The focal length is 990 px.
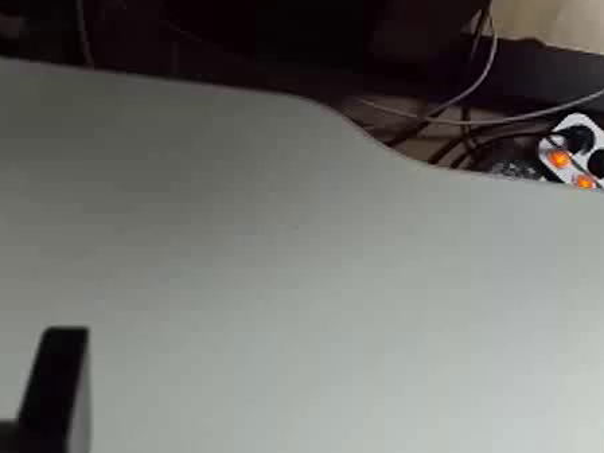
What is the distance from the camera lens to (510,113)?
129.3cm

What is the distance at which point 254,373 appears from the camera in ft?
1.892

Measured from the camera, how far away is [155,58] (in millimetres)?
1244

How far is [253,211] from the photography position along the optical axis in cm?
57.6

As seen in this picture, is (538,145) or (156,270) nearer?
(156,270)

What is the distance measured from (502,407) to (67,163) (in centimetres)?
28.9

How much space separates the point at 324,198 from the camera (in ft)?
1.891

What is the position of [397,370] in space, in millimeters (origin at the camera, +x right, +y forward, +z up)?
(54, 578, -83)

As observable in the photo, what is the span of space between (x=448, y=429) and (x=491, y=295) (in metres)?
0.081

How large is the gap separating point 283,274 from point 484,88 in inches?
30.43

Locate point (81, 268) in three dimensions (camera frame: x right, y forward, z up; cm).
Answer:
(-13.1, 57.4, -2.5)

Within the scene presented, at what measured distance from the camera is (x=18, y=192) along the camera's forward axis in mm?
573

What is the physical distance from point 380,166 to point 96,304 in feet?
0.604

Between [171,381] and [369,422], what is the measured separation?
11.7 centimetres

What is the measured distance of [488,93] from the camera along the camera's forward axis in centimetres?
128.4

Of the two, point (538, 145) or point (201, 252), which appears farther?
point (538, 145)

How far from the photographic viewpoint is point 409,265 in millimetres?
578

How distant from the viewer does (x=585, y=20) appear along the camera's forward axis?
133.9 centimetres

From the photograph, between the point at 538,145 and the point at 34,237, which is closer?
the point at 34,237

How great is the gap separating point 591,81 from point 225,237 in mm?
851

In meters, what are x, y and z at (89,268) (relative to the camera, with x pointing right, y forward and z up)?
(-0.126, 0.574, -0.025)
